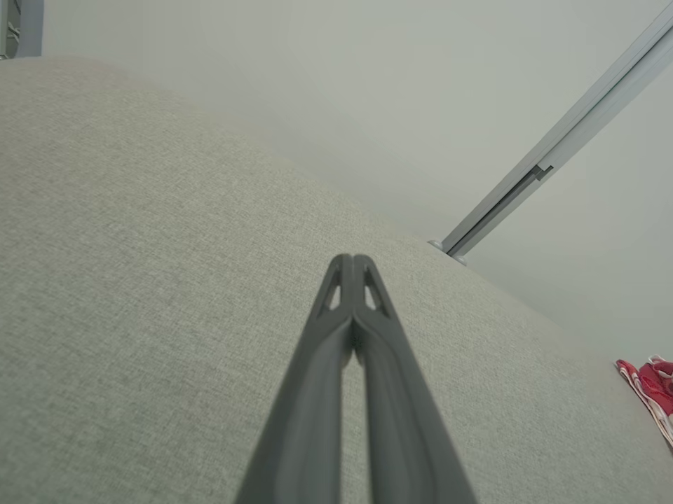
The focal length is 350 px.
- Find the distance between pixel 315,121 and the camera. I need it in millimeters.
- 692 mm
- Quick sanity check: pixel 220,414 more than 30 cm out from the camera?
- No
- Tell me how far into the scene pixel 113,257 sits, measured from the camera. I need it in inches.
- 8.6 in
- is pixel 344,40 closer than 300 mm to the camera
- No
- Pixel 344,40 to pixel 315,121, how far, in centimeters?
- 15.8 cm
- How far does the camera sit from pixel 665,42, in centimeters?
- 48.4 cm
